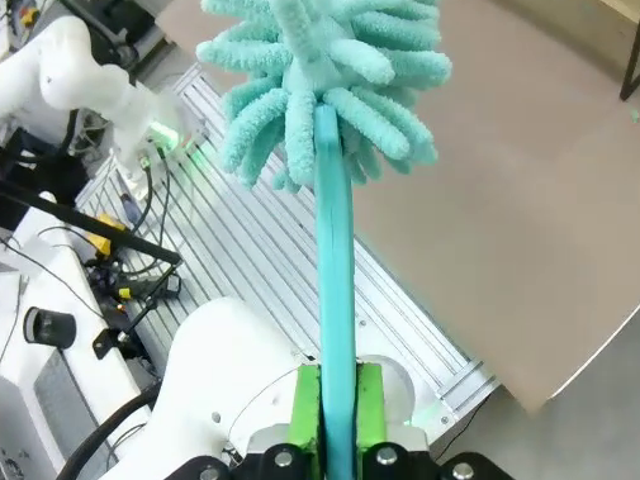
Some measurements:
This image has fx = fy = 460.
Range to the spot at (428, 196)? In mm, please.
I'd say 635 mm.
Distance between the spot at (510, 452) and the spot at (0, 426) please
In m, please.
Estimated: 1.361 m.
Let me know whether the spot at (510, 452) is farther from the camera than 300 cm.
no
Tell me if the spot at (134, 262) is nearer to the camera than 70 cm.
no
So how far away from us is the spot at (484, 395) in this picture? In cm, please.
I'd say 65.4 cm.
